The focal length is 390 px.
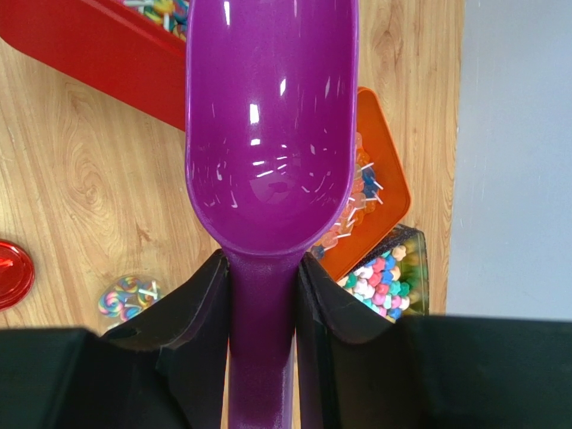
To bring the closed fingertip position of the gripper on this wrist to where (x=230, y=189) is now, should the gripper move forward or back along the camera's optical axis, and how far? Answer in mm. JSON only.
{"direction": "back", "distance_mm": 36}

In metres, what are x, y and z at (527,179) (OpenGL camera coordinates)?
(0.334, 0.049, -0.554)

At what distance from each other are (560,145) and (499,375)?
0.59 metres

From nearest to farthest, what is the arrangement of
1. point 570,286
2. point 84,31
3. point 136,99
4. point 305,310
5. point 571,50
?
point 305,310 → point 84,31 → point 136,99 → point 571,50 → point 570,286

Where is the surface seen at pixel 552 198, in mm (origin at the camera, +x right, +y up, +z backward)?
(356, 21, -535)

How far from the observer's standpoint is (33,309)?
1.113 ft

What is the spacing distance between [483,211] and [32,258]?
0.61 metres

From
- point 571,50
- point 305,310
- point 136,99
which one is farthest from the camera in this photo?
point 571,50

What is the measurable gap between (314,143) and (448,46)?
0.55 metres

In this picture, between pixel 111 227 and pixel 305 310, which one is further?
pixel 111 227

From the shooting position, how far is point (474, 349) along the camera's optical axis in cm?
3.3

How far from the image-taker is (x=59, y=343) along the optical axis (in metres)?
0.03

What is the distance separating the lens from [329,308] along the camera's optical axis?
0.289 ft

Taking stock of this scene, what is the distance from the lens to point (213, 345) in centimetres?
9.8

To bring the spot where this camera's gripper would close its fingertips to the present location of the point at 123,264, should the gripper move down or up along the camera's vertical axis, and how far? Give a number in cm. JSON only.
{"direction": "down", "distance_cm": 3.4}

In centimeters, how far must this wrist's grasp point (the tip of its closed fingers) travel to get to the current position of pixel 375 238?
37.3

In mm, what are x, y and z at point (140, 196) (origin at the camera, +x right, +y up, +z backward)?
(-144, 17, -370)

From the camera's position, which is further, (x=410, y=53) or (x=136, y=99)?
(x=410, y=53)

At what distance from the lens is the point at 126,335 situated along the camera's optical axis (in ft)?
0.23

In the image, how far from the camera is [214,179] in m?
0.11

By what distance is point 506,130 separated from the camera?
0.56 meters

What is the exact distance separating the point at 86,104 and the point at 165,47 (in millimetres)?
171

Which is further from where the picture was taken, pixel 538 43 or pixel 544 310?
pixel 544 310

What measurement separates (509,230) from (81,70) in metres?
0.60

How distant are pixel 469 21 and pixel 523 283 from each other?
39.3 cm

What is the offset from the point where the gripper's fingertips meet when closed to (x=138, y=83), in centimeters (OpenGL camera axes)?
(-7.2, 9.0, -6.0)

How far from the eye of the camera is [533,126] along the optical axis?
1.739 ft
